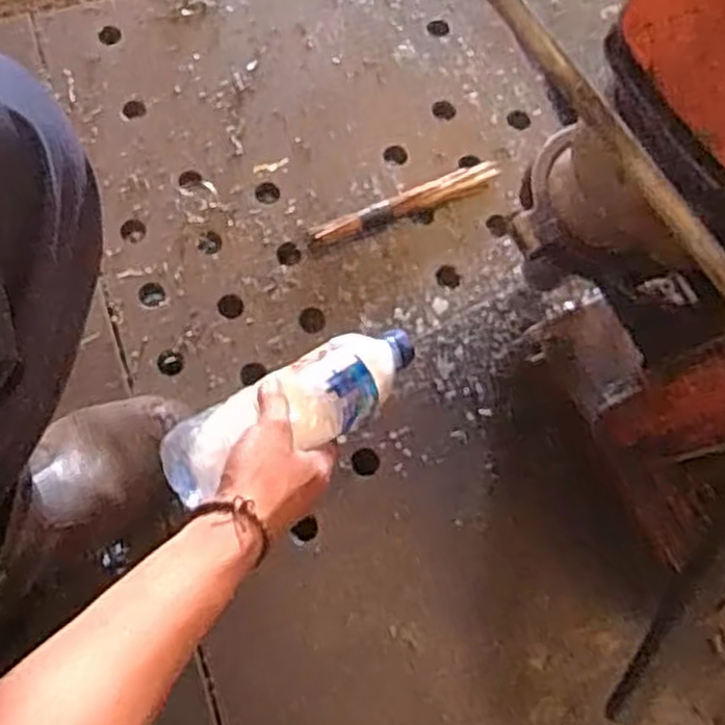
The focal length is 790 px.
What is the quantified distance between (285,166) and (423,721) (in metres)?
0.50

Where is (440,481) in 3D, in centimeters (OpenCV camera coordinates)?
(6.3, 9.9, 72.7)

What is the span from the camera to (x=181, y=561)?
47.3 cm

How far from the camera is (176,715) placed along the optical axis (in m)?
0.63

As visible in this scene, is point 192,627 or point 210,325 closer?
point 192,627

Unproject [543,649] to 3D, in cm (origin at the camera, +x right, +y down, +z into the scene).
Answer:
(13.9, 22.4, 69.8)

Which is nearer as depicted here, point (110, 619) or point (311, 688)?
point (110, 619)

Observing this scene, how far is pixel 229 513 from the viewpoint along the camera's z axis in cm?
49.2

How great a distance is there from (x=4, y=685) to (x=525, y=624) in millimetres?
431

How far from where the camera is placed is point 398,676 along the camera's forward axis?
2.265 feet

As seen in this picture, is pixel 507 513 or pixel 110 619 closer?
pixel 110 619

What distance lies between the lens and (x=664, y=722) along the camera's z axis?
2.297ft

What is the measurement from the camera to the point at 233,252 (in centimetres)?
75.6

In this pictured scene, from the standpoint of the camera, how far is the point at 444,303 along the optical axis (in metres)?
0.77

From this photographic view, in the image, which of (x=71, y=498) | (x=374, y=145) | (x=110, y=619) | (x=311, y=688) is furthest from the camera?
(x=374, y=145)

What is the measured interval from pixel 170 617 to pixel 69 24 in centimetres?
63.7

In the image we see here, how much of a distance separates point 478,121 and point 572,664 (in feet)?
1.65

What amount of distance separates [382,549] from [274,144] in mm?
400

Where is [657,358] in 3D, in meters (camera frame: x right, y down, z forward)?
(0.197, -0.006, 0.578)

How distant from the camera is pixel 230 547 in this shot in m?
0.48

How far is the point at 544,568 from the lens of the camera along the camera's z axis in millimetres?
713

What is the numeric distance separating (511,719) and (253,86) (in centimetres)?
62.0

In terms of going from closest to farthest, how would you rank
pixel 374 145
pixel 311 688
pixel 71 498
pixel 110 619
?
pixel 110 619, pixel 71 498, pixel 311 688, pixel 374 145
